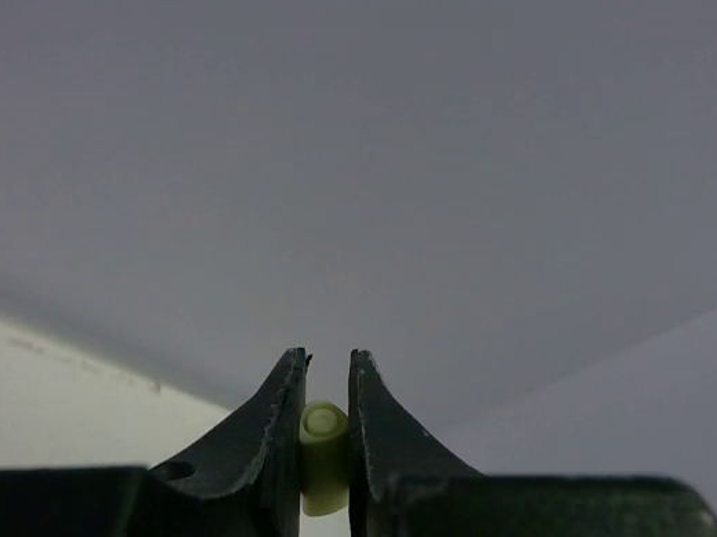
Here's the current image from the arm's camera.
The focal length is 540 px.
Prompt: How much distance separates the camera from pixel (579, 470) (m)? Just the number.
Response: 0.80

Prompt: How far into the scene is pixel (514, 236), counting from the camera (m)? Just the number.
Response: 0.57

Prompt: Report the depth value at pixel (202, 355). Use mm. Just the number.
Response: 651

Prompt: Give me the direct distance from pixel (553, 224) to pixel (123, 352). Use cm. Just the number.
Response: 50

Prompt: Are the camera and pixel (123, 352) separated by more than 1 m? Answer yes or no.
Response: no

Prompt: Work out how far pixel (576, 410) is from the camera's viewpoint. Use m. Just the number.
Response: 0.84

